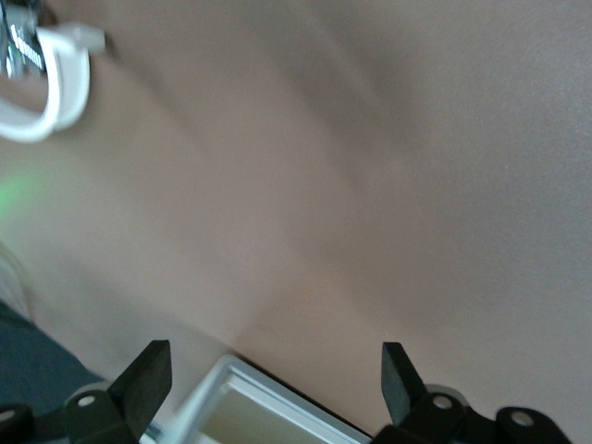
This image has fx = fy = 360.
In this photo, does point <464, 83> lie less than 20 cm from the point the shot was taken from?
yes

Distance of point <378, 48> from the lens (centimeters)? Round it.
It's roughly 16 cm from the lens.

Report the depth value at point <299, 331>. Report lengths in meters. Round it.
Its depth is about 0.33 m.

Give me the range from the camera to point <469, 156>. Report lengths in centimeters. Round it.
It's about 18 cm away.

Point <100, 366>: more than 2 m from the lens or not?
no

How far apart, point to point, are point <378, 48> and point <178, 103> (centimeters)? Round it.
About 13 cm.

